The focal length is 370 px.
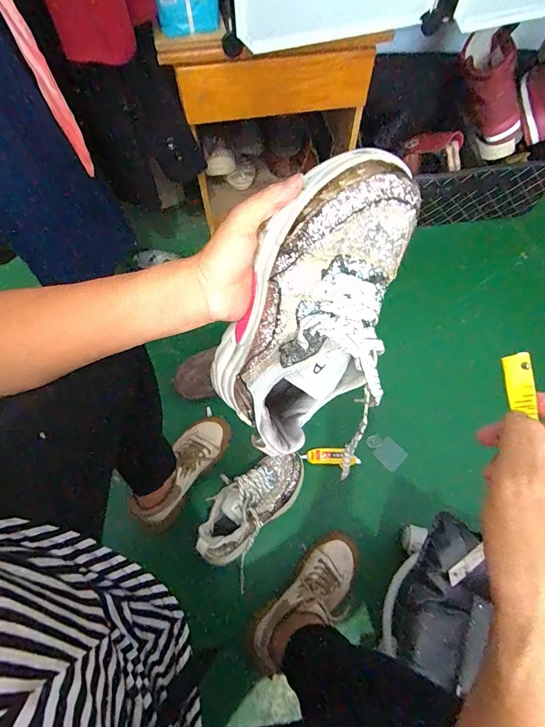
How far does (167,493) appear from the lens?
2.174ft

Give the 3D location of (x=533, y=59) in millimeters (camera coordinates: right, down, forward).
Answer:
(731, -851, 1032)

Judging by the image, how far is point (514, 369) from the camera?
224mm

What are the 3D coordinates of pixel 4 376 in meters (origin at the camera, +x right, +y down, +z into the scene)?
(-0.225, 0.011, 0.310)

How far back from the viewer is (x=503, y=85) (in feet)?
2.853

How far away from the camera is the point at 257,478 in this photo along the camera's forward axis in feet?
2.337

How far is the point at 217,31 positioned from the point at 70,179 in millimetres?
369

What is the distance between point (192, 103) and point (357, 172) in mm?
631

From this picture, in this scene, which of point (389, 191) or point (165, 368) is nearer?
point (389, 191)

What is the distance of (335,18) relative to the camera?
0.614 m

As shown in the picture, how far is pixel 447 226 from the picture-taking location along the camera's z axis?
3.850 feet

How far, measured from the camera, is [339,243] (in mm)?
289

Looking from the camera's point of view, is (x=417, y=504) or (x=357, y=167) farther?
(x=417, y=504)

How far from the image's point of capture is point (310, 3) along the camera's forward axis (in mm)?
583

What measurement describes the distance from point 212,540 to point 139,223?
0.681 meters

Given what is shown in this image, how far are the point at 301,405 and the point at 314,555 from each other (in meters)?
0.470

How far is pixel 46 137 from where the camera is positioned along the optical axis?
55.0cm

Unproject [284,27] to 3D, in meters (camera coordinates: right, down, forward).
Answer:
(0.020, -0.547, 0.600)

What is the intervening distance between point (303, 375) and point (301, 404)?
4.8cm

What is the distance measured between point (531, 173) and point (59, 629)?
1340mm

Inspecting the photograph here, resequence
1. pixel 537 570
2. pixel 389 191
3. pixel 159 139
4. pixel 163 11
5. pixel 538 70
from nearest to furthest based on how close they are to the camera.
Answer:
pixel 537 570 < pixel 389 191 < pixel 163 11 < pixel 159 139 < pixel 538 70

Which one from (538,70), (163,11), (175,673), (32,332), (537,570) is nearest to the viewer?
(537,570)

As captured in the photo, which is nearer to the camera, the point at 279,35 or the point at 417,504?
the point at 279,35
